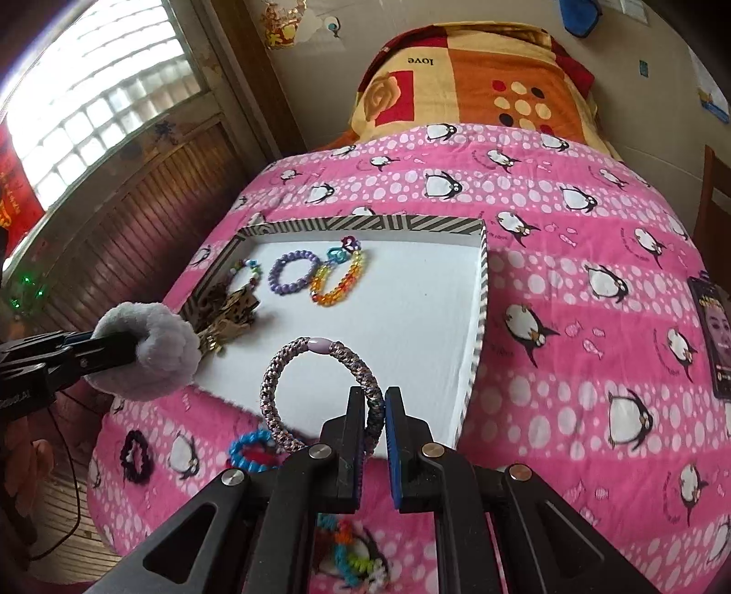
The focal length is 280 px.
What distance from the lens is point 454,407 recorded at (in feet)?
0.627

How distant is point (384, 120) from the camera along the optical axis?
441mm

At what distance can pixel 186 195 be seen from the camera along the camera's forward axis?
497 millimetres

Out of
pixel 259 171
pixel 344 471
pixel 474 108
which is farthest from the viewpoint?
pixel 259 171

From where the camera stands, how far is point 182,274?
39.6 cm

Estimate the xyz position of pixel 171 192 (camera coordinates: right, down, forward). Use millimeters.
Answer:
(-430, -288, 456)

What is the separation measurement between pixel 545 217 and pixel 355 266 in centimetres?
23.7

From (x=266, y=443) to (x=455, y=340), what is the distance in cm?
18.0

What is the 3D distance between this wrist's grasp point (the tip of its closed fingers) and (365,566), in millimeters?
124

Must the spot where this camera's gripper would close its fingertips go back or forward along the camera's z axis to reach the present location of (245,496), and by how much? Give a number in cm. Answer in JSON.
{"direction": "back", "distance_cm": 7.0}

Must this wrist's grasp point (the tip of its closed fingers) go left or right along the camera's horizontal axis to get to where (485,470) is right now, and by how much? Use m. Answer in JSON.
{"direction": "right", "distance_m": 0.035}

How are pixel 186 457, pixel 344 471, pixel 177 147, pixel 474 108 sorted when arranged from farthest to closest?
pixel 177 147, pixel 474 108, pixel 186 457, pixel 344 471

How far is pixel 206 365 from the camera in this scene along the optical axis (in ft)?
0.905

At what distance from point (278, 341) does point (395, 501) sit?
22.5 cm

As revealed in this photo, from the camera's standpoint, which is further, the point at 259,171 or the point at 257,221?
the point at 259,171

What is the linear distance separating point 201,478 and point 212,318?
0.570ft

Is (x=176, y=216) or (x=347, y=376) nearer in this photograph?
(x=347, y=376)

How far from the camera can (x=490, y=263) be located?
262 mm

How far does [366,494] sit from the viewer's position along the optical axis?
17.2cm

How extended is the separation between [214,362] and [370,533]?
232mm

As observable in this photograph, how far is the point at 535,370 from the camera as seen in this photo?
191 millimetres

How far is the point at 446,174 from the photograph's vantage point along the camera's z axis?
342mm

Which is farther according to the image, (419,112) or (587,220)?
(419,112)

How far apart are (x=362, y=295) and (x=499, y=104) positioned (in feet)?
1.486

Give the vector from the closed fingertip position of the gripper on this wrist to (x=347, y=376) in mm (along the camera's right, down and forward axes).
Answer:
(-18, 7, 99)

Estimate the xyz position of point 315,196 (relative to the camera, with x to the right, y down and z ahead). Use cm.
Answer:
(-8.5, -20.5, 41.5)

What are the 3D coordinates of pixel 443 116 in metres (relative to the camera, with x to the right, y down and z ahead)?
(0.135, -0.371, 0.390)
